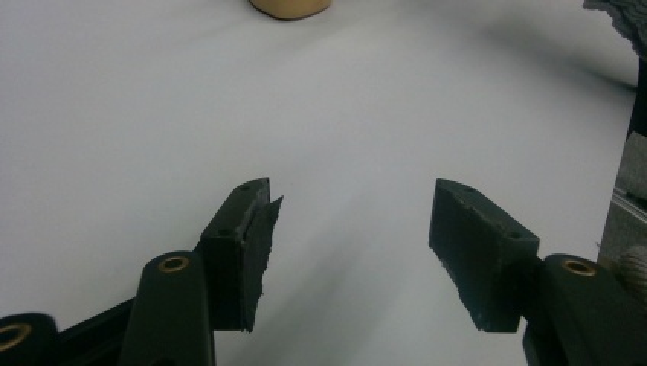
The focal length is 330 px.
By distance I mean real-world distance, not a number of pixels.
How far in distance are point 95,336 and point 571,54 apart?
1.480 feet

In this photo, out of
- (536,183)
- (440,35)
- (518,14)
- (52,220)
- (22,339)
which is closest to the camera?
(22,339)

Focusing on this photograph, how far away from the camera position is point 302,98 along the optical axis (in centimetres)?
23.0

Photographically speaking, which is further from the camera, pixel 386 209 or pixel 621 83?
pixel 621 83

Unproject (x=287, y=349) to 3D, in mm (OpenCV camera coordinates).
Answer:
(-15, 71, 140)

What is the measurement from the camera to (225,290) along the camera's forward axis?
0.074 m

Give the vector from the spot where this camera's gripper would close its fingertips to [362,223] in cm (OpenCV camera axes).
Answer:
(1.2, 1.5, 7.0)

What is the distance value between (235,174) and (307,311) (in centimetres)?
8.3

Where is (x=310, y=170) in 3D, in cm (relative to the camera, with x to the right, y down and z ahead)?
(-0.8, -0.8, 19.7)

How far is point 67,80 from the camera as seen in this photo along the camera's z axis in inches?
7.83

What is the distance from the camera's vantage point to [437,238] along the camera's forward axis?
10.0cm

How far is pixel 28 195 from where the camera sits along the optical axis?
15.6 centimetres

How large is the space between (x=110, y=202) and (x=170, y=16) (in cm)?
16.4

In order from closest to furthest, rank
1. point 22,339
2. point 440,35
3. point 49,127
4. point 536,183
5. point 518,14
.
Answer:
point 22,339
point 49,127
point 536,183
point 440,35
point 518,14

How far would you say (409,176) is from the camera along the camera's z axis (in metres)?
0.209

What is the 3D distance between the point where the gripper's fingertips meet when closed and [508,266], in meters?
0.054

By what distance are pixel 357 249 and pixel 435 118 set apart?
12.8cm

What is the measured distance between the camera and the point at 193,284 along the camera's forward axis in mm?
64

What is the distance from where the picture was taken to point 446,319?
0.531ft

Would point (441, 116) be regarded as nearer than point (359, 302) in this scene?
No

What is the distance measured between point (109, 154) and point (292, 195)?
0.329 ft

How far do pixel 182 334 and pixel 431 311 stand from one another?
13.9 cm

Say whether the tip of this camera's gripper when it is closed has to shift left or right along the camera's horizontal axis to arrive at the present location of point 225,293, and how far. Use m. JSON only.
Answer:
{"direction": "left", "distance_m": 0.032}

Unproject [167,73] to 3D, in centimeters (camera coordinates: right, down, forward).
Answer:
(-10.3, -7.2, 21.7)

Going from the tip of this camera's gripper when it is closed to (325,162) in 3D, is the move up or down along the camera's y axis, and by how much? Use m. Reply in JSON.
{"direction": "up", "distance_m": 0.020}

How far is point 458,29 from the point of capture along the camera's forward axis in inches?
12.97
